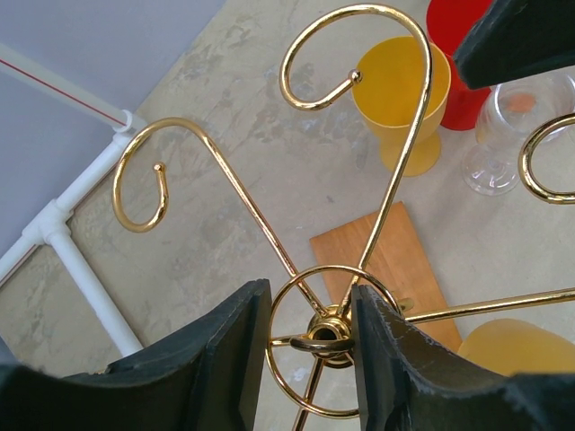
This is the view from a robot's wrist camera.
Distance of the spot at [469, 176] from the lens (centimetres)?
Approximately 43.7 centimetres.
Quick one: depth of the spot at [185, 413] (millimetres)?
62 millimetres, roughly.
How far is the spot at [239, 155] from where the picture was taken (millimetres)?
About 542 millimetres from the camera.
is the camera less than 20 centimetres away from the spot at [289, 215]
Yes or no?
No.
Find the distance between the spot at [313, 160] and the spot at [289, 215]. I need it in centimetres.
Around 7.8 centimetres.
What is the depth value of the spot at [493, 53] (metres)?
Approximately 0.101 metres.
